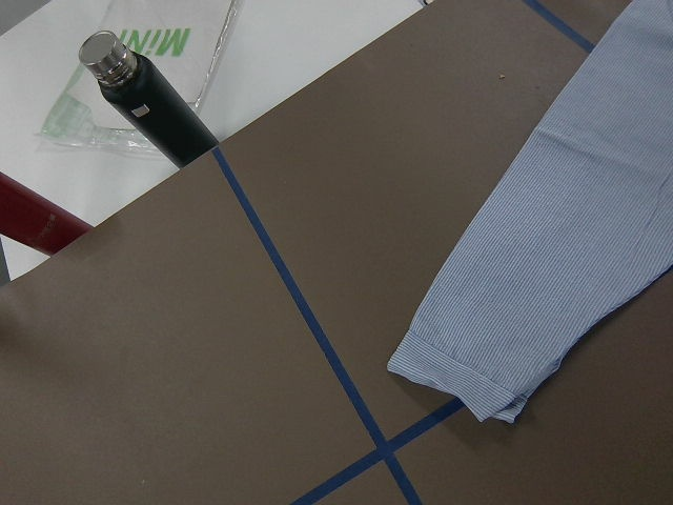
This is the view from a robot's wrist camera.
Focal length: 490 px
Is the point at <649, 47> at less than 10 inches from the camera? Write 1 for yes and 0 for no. 0
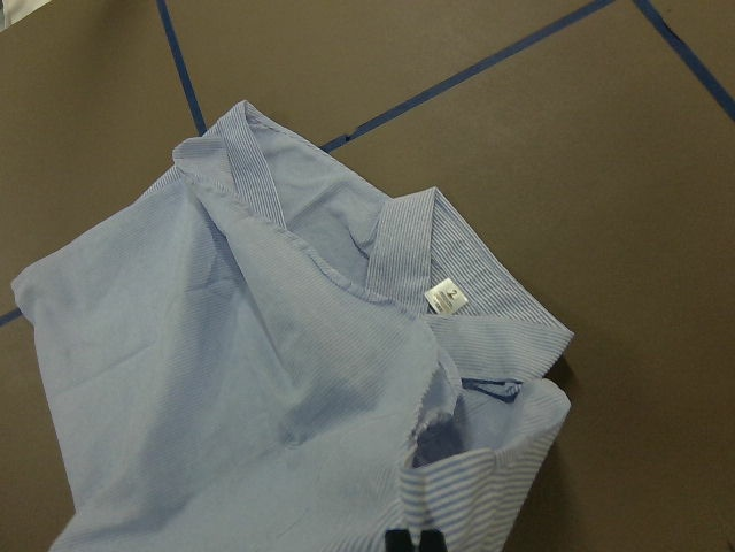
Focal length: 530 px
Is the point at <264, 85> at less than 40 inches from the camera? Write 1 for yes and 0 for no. 1
